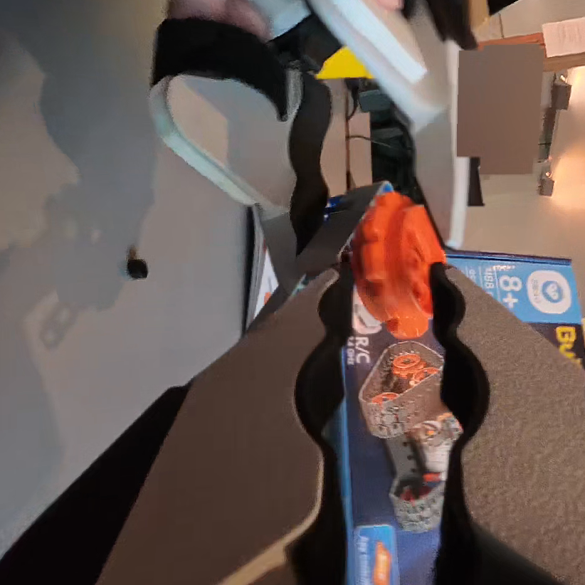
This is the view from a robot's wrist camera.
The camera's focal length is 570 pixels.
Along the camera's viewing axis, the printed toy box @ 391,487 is 0.410 metres out.
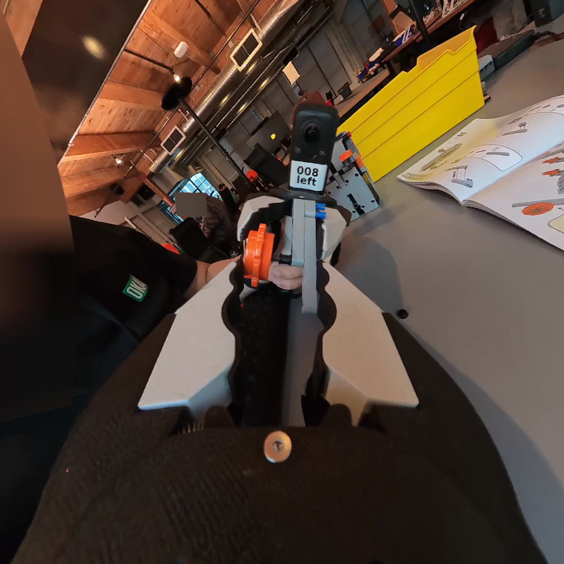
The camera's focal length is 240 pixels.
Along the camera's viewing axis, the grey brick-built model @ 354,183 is 0.354 metres out.
